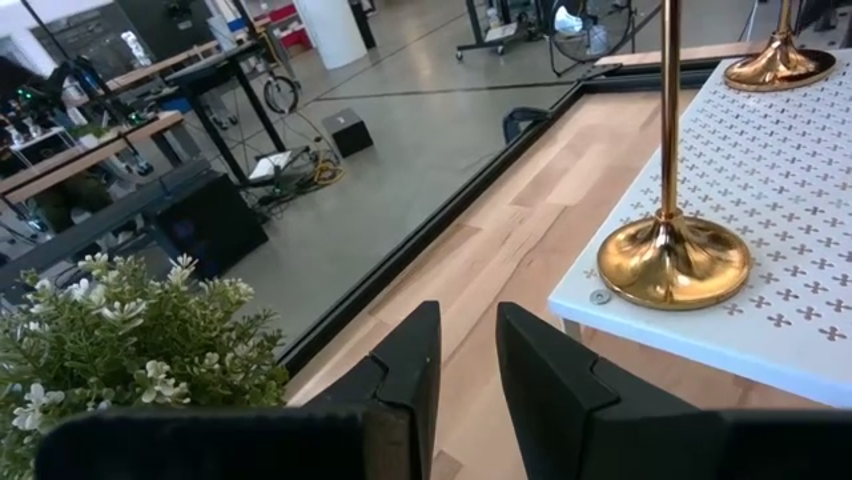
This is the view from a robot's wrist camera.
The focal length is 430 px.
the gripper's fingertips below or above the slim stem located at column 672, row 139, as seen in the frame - Below.
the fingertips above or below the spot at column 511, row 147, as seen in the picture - Below.
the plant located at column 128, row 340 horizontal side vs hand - Left.
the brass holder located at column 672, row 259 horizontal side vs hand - Right.
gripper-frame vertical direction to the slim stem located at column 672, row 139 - Up.
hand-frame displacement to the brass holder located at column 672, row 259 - Right: 10.4 centimeters, down: 2.0 centimeters and forward: 9.1 centimeters.
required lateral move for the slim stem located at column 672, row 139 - Right.
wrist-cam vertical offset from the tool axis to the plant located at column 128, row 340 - Down: 8.0 centimeters.
